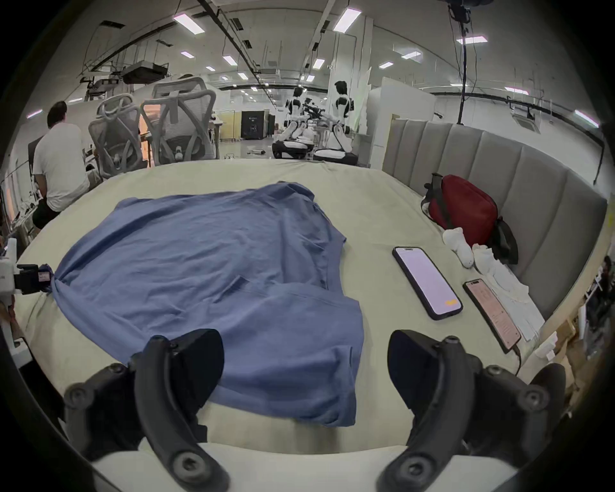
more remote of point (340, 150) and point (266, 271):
point (340, 150)
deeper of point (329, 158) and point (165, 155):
point (329, 158)
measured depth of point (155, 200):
38.6 cm
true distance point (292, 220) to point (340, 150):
295.0 cm
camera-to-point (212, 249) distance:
27.1 cm
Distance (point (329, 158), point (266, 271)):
270.5 cm
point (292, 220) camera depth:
35.4 cm
